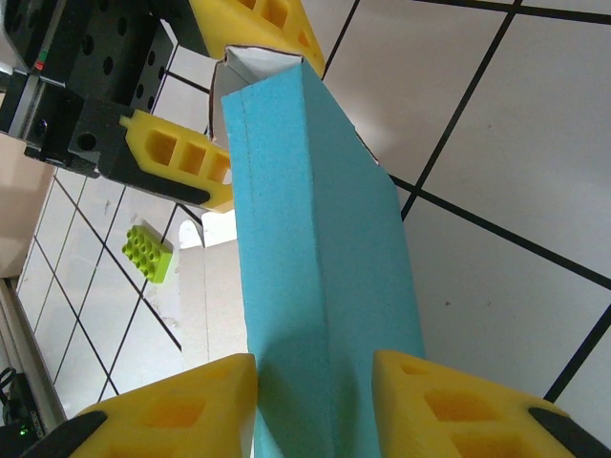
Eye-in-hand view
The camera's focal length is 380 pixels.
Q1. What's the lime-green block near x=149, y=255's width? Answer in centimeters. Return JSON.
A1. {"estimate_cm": 3.3}

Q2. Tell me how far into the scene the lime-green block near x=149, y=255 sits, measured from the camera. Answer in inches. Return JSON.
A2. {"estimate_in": 13.3}

